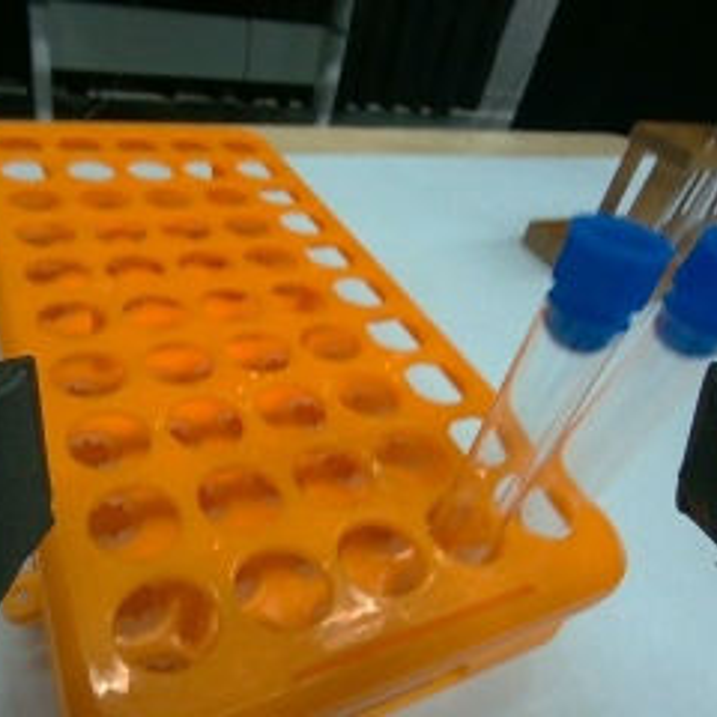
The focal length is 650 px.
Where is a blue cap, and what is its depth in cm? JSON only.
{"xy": [616, 258], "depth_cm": 9.7}
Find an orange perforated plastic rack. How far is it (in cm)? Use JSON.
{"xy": [264, 395], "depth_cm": 16.6}
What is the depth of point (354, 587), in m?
0.127
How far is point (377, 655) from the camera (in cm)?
11.9
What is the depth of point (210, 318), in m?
0.185
